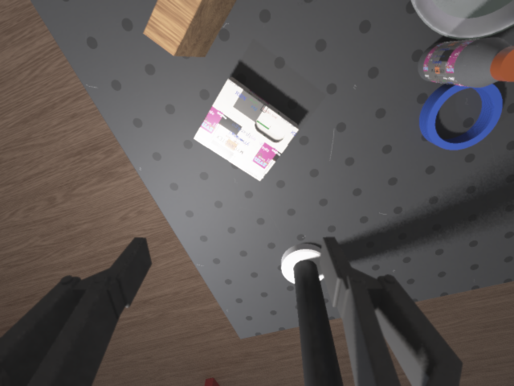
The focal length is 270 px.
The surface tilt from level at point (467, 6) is 0 degrees.
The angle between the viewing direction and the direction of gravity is 27 degrees.
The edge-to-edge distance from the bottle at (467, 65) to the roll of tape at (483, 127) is 0.9 centimeters.
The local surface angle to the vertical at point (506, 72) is 89 degrees.
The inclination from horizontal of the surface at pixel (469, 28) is 22 degrees.
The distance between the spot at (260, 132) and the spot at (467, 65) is 24.3 centimeters.
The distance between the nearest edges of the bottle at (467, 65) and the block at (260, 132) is 17.8 centimeters.
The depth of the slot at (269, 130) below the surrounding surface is 0.7 centimeters.
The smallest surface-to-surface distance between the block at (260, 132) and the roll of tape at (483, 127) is 18.1 centimeters.
